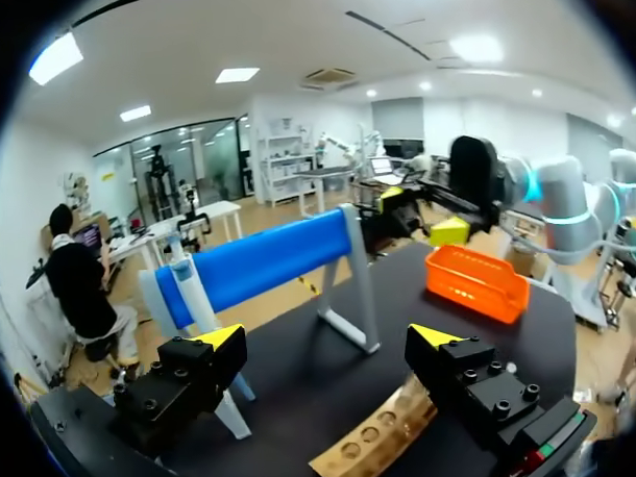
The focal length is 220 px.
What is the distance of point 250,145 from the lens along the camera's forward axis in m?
4.55

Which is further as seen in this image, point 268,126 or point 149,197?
point 268,126

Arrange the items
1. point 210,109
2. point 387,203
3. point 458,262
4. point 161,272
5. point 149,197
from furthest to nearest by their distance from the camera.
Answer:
1. point 210,109
2. point 149,197
3. point 458,262
4. point 387,203
5. point 161,272

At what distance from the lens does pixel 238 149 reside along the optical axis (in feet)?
17.28

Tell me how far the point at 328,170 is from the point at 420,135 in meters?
3.27

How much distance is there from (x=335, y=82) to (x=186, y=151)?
3825mm

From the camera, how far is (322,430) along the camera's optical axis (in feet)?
0.79

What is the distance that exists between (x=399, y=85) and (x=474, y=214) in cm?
496.6

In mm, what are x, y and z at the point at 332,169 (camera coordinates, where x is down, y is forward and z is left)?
(-1147, 3532, -228)

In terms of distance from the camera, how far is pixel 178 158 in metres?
4.42

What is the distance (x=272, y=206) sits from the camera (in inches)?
178.95

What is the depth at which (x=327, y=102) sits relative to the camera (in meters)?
4.84

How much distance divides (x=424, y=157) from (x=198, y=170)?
520.0 centimetres

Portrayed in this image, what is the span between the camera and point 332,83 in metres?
3.82

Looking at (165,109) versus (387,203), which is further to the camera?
(165,109)

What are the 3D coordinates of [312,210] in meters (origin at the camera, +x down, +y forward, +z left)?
(-0.497, 3.969, 0.103)

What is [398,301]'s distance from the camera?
506 millimetres

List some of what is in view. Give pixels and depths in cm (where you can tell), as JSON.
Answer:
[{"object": "blue pipette stand", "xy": [273, 261], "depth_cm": 26.2}, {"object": "rack", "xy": [382, 440]}]
